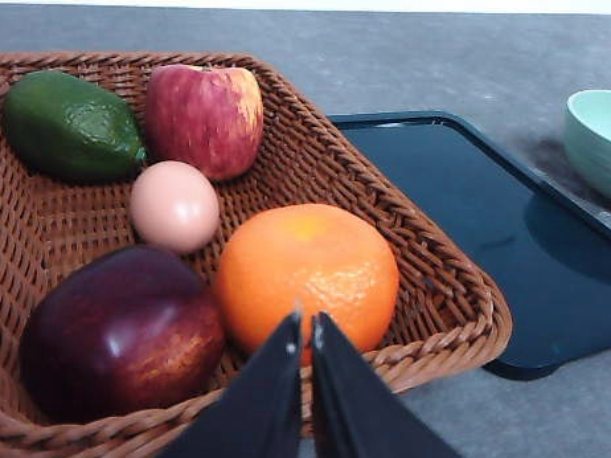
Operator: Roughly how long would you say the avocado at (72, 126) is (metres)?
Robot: Around 0.082 m
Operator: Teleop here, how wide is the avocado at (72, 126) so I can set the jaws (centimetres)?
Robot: Around 5.8 cm
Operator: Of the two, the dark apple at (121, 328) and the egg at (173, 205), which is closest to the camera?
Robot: The dark apple
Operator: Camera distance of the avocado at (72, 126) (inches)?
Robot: Around 12.9 in
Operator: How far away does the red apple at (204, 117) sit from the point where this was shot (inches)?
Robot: Around 13.2 in
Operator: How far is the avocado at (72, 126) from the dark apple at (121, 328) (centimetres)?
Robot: Around 17.0 cm
